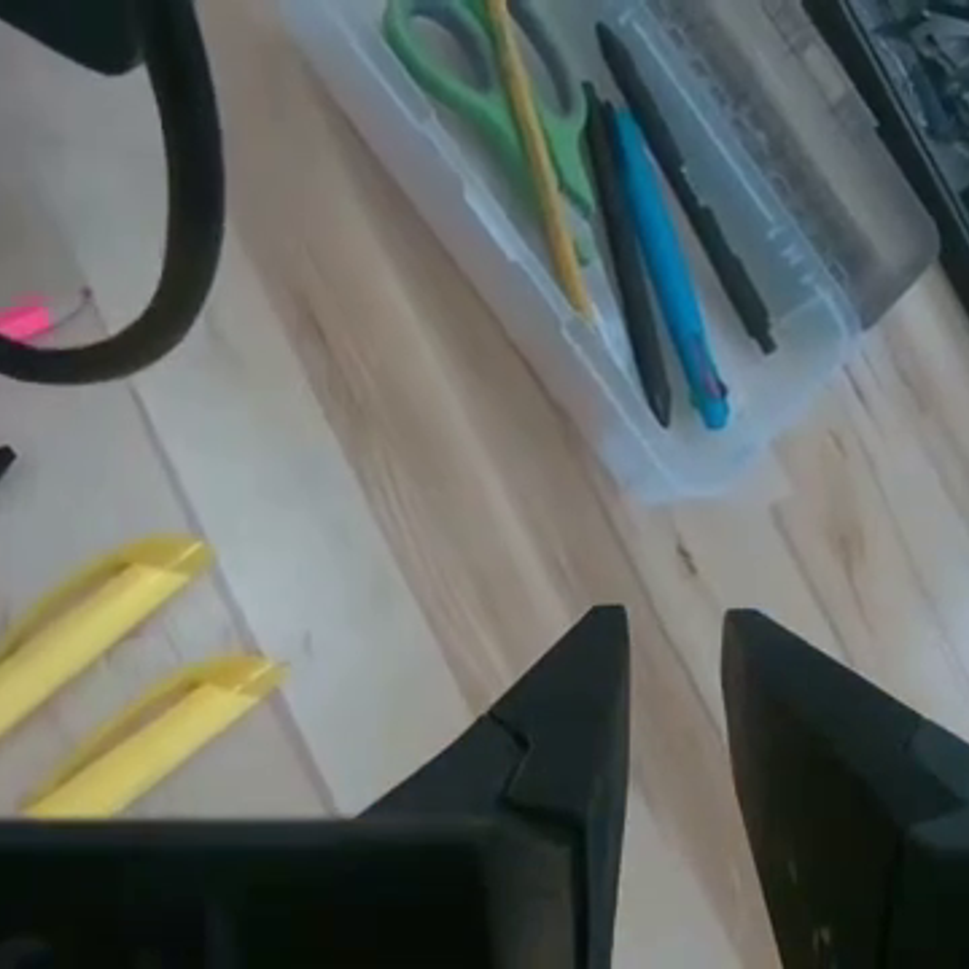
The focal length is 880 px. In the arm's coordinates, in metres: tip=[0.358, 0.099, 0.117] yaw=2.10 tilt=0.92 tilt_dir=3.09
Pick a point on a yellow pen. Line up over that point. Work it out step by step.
Yellow pen: pixel (195, 703)
Spot straight below the gripper: (309, 733)
Error right in the image ≈ -0.029 m
Error up in the image ≈ 0.003 m
Image right, in the arm's axes = (cos(yaw), sin(yaw)) = (cos(2.10), sin(2.10)) = (-0.505, 0.863)
Image up, in the arm's axes = (-sin(yaw), cos(yaw)) = (-0.863, -0.505)
Move = error right × image right + error up × image up = -0.029 × (-0.505, 0.863) + 0.003 × (-0.863, -0.505) = (0.012, -0.027) m
New position = tip + move = (0.358, 0.099) + (0.012, -0.027) = (0.370, 0.072) m
Length of the move = √(0.012² + (-0.027)²) = 0.030 m
Lined up to begin with (within 0.02 m)? 0.030 ≥ 0.02, so no
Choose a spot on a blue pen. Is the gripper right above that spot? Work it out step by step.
Blue pen: pixel (660, 243)
Spot straight below the gripper: (309, 733)
Error right in the image ≈ 0.108 m
Error up in the image ≈ 0.184 m
Image right, in the arm's axes = (cos(yaw), sin(yaw)) = (cos(2.10), sin(2.10)) = (-0.505, 0.863)
Image up, in the arm's axes = (-sin(yaw), cos(yaw)) = (-0.863, -0.505)
Move = error right × image right + error up × image up = 0.108 × (-0.505, 0.863) + 0.184 × (-0.863, -0.505) = (-0.213, 0.000) m
New position = tip + move = (0.358, 0.099) + (-0.213, 0.000) = (0.145, 0.099) m
Length of the move = √((-0.213)² + 0.000²) = 0.213 m
Lined up (within 0.02 m)? 0.213 ≥ 0.02, so no
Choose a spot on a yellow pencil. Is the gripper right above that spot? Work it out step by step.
Yellow pencil: pixel (518, 82)
Spot straight below the gripper: (309, 733)
Error right in the image ≈ 0.042 m
Error up in the image ≈ 0.223 m
Image right, in the arm's axes = (cos(yaw), sin(yaw)) = (cos(2.10), sin(2.10)) = (-0.505, 0.863)
Image up, in the arm's axes = (-sin(yaw), cos(yaw)) = (-0.863, -0.505)
Move = error right × image right + error up × image up = 0.042 × (-0.505, 0.863) + 0.223 × (-0.863, -0.505) = (-0.214, -0.076) m
New position = tip + move = (0.358, 0.099) + (-0.214, -0.076) = (0.144, 0.023) m
Length of the move = √((-0.214)² + (-0.076)²) = 0.227 m
Lined up (within 0.02 m)? 0.227 ≥ 0.02, so no
